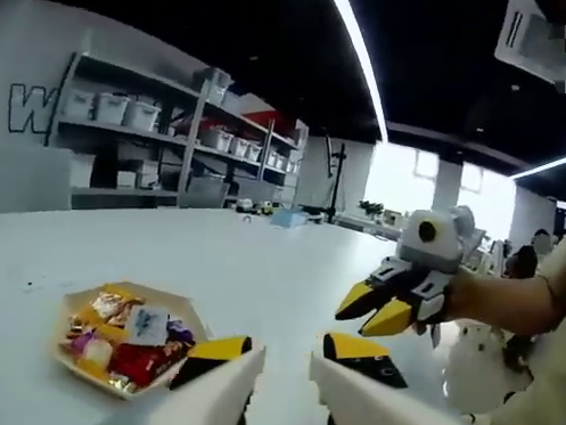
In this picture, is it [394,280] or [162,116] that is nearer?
[394,280]

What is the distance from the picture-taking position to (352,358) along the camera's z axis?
0.245 feet

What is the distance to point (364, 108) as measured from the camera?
13.501 ft

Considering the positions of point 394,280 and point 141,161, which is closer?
point 394,280

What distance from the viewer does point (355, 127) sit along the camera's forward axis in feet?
16.605

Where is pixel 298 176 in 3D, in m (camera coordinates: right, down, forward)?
(0.336, -0.774, 5.057)

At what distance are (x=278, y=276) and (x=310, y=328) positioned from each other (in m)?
0.224

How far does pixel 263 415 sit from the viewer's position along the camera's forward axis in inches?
6.78

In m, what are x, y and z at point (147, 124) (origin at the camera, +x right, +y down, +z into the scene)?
(-1.233, -0.823, 1.847)

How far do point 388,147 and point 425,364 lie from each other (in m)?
5.695

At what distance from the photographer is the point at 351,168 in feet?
18.032

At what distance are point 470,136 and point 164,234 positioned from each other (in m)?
5.184

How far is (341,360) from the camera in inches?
2.93

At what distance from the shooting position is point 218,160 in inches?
134.89

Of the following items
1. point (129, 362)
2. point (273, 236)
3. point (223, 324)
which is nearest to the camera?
point (129, 362)

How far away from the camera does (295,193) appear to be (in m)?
5.163

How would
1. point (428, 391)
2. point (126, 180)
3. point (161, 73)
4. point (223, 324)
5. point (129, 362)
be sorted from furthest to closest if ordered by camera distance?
point (161, 73)
point (126, 180)
point (223, 324)
point (428, 391)
point (129, 362)

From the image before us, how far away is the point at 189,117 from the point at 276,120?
82.56 inches

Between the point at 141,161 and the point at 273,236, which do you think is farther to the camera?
the point at 141,161

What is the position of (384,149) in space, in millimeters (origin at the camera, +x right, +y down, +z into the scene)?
(2394, -1517, 5227)

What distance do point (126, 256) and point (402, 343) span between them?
1.956ft

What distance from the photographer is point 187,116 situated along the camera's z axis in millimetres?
2586

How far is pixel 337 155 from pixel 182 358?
2.166 metres
